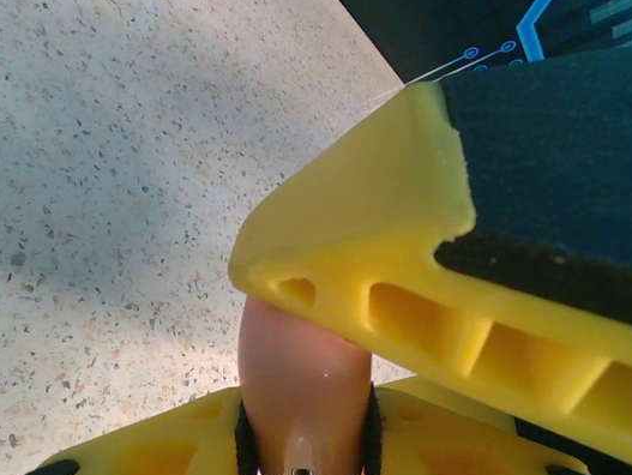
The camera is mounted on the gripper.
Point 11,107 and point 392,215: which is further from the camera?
Point 11,107.

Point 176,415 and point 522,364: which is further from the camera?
Point 176,415.

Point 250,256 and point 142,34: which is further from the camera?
Point 142,34.

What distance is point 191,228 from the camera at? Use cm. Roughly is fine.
21 cm.

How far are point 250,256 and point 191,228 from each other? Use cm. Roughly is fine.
16 cm.

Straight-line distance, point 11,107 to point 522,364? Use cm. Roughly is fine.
18 cm.

